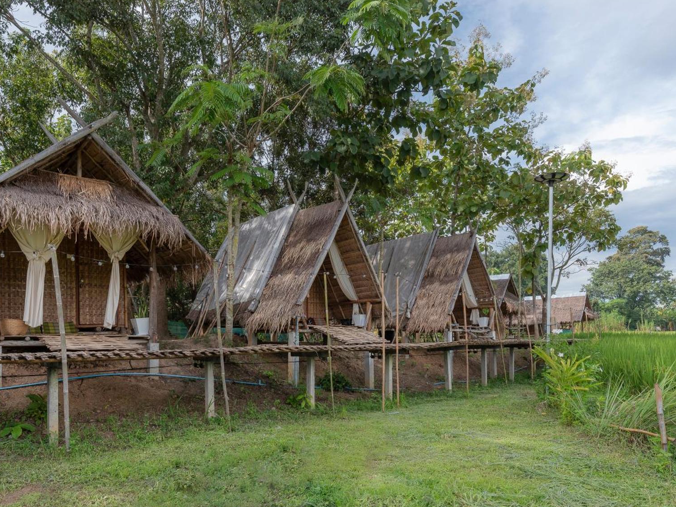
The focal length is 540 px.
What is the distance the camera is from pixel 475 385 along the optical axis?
42.8 ft

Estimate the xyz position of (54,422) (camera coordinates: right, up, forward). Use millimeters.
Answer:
(-3100, -1847, 5739)

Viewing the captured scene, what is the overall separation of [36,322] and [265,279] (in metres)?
4.05

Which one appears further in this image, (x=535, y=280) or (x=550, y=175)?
(x=535, y=280)

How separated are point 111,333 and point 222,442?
3.21m

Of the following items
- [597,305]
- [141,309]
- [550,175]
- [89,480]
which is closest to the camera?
[89,480]

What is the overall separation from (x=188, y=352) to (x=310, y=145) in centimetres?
830

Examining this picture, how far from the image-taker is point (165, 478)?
4.62 metres

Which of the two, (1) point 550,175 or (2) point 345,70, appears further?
(1) point 550,175

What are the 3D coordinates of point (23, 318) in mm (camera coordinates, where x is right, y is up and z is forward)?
(-4437, -916, 7357)

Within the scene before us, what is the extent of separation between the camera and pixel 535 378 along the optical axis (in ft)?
39.2

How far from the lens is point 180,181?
446 inches

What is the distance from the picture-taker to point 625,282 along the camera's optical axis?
40.7 m

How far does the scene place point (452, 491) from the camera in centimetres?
437

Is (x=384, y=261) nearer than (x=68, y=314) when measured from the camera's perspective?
No

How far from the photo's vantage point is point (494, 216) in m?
15.6

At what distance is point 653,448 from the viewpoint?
5.47 metres

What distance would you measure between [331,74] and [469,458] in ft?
16.8

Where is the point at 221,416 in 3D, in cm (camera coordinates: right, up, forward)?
(-159, -222, 727)

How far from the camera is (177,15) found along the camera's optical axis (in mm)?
11172

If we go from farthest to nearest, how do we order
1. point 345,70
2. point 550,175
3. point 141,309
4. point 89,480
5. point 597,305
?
point 597,305, point 141,309, point 550,175, point 345,70, point 89,480

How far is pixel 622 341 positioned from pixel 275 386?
5680mm

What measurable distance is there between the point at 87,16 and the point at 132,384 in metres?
7.03
